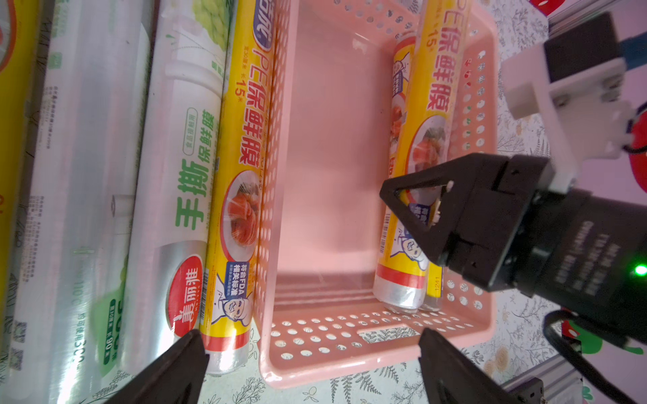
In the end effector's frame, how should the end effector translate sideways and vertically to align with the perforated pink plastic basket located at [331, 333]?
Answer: The sideways and vertical offset from the gripper's axis to the perforated pink plastic basket located at [331, 333] is 1.2 centimeters right and 8.3 centimeters down.
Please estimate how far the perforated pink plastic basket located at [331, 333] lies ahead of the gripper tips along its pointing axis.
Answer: In the gripper's forward direction, the gap from the tips to the perforated pink plastic basket measures 6.1 centimeters.
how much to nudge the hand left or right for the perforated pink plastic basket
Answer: Centering the tool tip on the perforated pink plastic basket calls for a sideways translation of 1.2 centimeters right.
